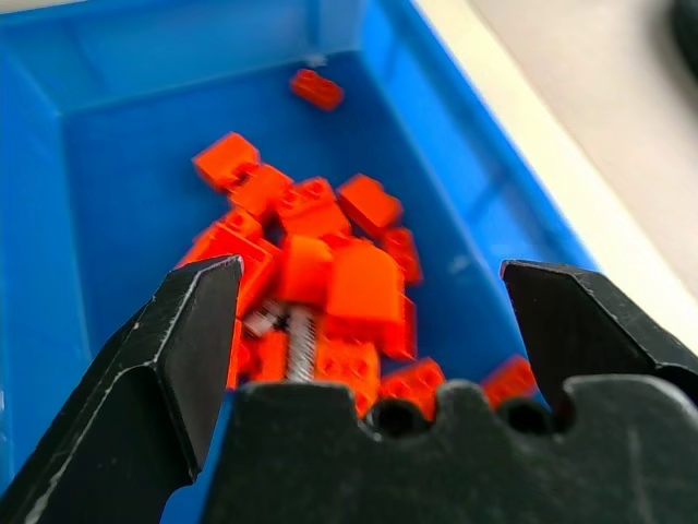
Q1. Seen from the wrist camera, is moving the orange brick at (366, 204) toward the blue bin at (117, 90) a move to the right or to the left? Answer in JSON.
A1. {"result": "left"}

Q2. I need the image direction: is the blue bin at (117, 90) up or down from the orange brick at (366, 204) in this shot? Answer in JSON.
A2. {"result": "up"}

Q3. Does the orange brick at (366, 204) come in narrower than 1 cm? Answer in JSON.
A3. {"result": false}

